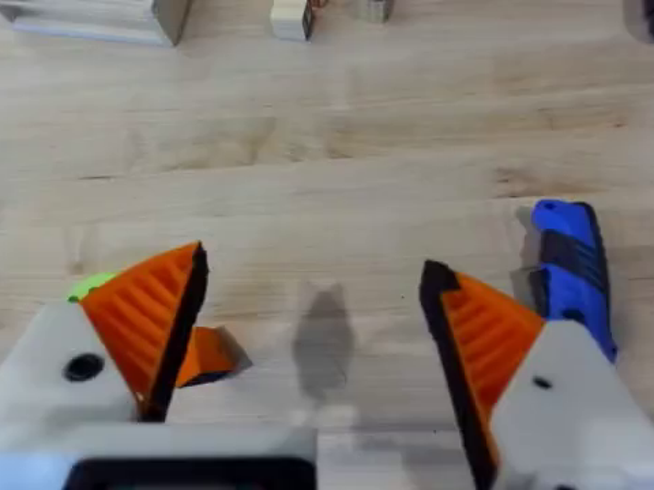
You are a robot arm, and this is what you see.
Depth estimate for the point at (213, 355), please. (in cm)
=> 36.6 centimetres
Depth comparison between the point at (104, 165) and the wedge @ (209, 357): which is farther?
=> the point at (104, 165)
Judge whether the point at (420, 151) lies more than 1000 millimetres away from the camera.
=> no
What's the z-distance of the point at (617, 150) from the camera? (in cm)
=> 41.5 centimetres
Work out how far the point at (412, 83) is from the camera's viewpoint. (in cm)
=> 44.4 centimetres
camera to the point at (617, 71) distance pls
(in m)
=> 0.429 metres
